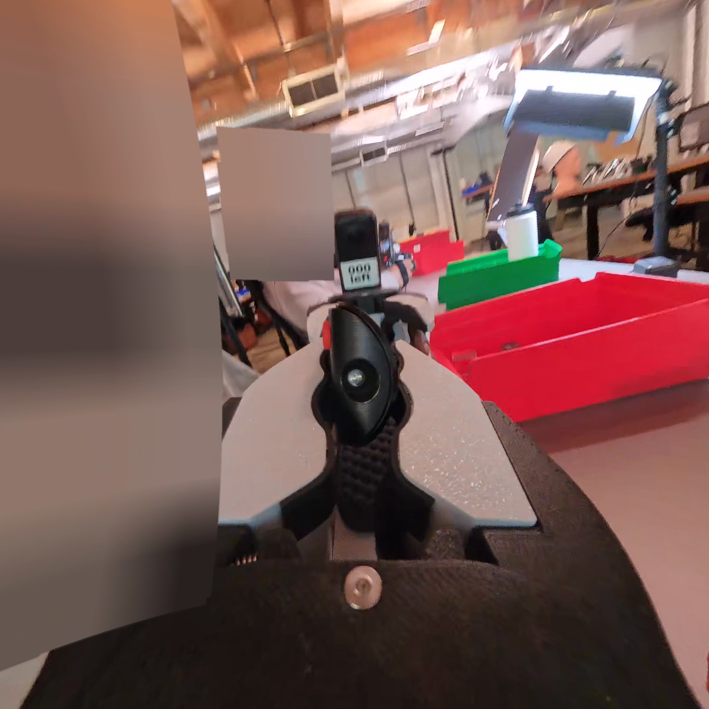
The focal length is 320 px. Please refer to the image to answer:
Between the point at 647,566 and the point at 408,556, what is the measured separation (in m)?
0.165

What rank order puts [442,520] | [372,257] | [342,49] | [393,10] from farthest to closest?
[342,49] > [393,10] > [372,257] > [442,520]

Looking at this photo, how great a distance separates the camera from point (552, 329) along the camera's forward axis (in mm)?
536

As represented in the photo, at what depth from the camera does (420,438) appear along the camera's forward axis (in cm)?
8.0

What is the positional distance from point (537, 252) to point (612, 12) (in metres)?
5.198

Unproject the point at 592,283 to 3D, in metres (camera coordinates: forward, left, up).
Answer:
(0.514, -0.386, 0.112)

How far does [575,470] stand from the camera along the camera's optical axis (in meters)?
0.298

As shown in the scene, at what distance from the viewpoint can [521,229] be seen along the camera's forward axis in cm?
82.6

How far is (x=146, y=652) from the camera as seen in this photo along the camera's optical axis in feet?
0.140

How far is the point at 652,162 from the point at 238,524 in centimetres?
282.2

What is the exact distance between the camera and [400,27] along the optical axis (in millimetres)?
4266

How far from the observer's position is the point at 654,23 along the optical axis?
411.7cm

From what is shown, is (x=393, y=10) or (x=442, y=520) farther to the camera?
(x=393, y=10)

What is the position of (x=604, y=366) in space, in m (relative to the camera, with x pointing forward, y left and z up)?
(0.348, -0.277, -0.014)

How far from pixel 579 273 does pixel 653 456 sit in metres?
0.771

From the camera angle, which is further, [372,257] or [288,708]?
[372,257]

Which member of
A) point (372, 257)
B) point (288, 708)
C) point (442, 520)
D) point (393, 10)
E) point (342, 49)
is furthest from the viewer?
point (342, 49)

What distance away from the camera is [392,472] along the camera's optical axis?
7.4 centimetres

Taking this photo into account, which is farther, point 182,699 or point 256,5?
point 256,5

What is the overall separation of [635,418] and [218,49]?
15.277 ft

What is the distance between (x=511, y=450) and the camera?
0.077 metres

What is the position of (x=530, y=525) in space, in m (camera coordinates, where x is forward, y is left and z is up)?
(0.061, -0.034, -0.033)

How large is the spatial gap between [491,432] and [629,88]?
956 millimetres
